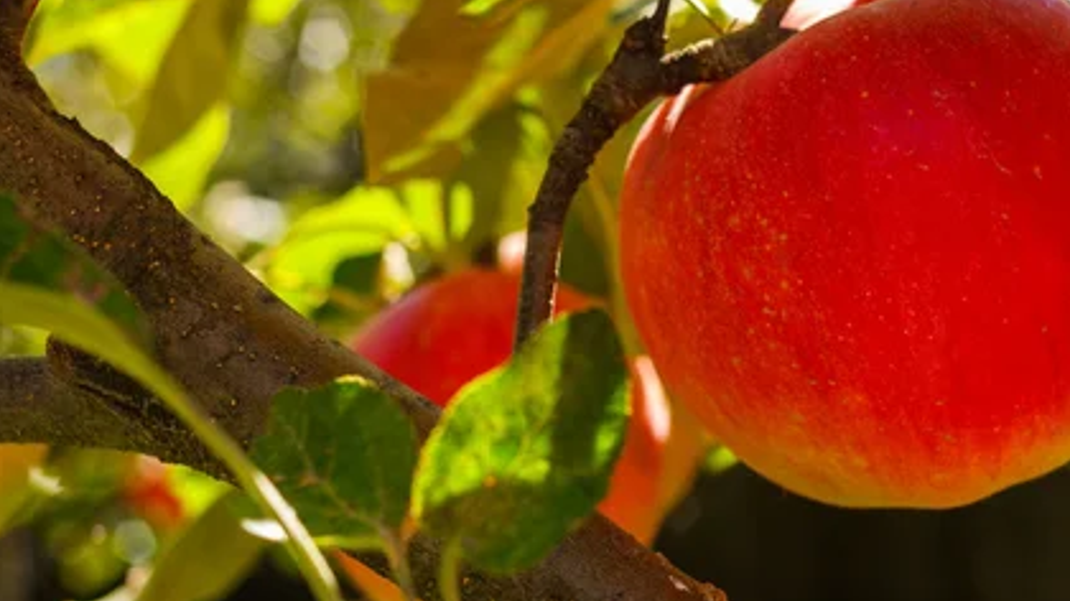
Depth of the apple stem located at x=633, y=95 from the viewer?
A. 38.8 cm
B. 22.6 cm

A

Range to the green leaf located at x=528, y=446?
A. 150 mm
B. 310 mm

B

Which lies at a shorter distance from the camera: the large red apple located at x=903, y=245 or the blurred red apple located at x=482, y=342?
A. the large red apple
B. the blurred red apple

A

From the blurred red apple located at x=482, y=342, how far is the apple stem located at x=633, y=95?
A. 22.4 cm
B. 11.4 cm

B

